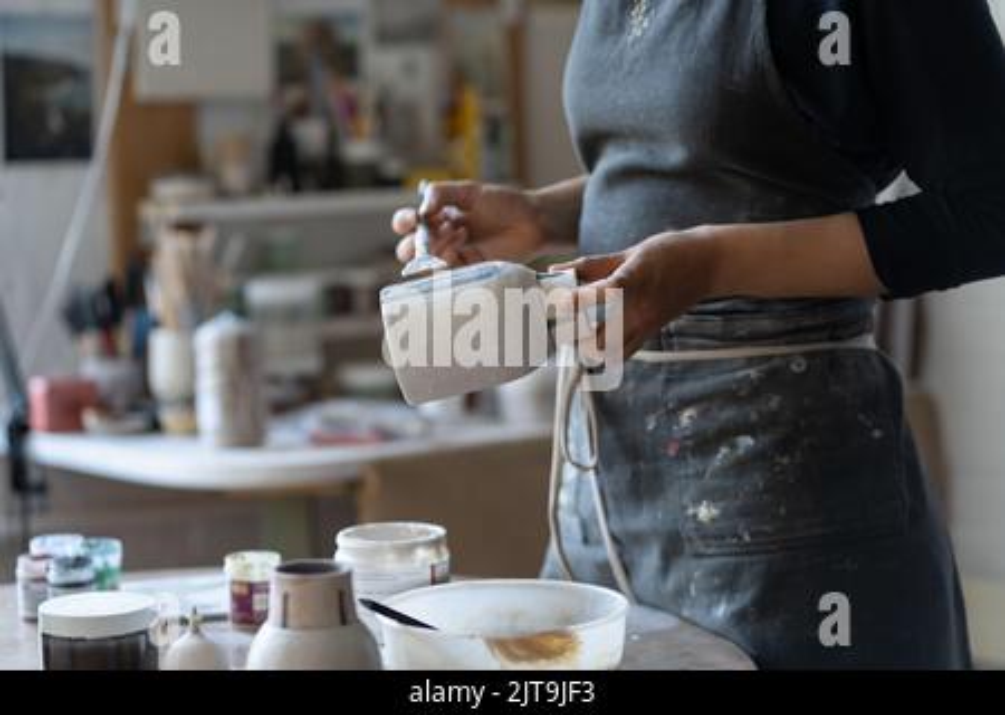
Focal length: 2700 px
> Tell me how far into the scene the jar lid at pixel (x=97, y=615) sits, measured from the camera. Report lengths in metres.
Roughly 2.19 m.
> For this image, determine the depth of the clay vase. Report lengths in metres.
Roughly 2.06 m.
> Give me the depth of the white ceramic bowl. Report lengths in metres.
Roughly 2.32 m.
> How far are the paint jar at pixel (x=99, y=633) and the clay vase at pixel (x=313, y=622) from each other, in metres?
Roughly 0.22 m.
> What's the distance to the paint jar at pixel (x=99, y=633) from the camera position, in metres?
Roughly 2.19 m.
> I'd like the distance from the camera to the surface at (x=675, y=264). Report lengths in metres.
Roughly 2.28 m.
